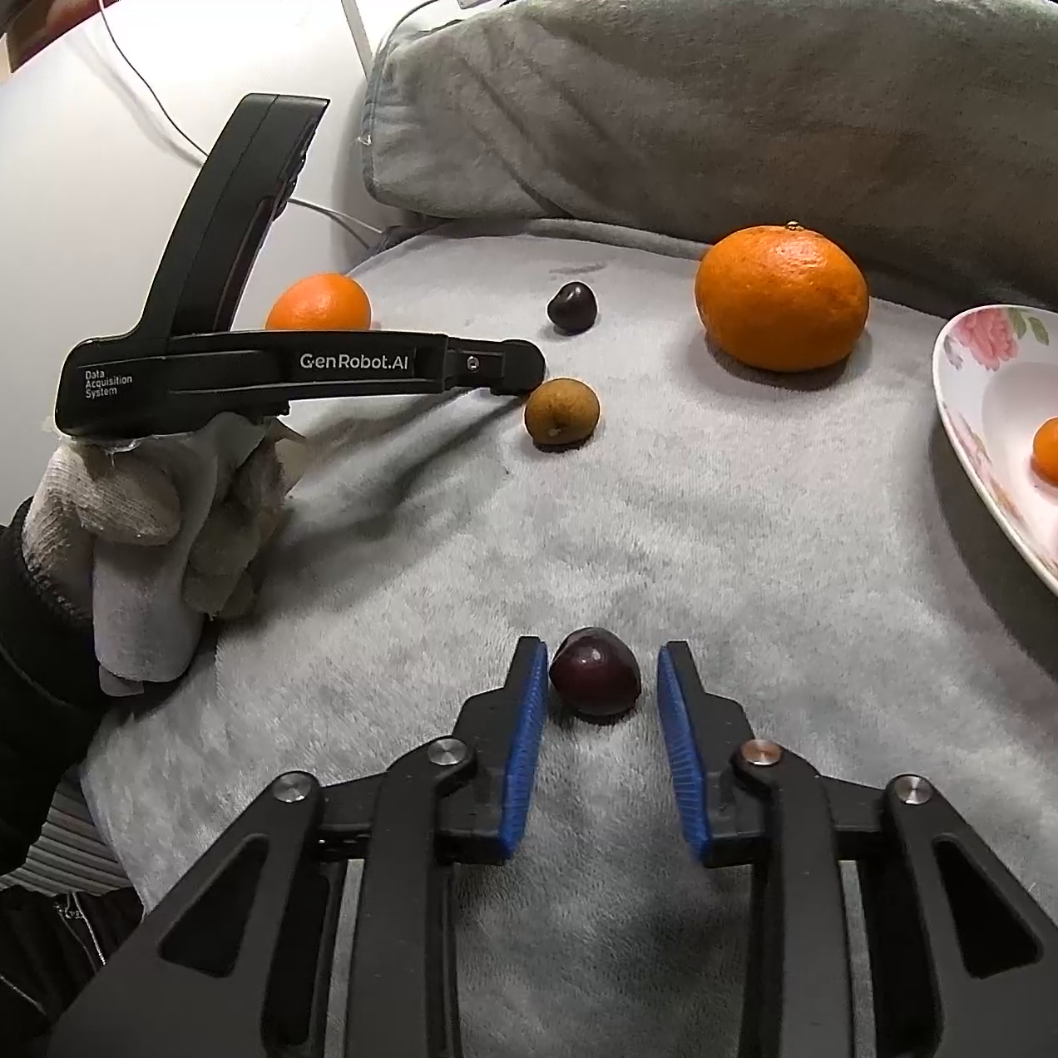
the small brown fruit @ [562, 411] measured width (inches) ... 1.1
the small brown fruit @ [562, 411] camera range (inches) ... 7.1
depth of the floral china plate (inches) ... 6.1
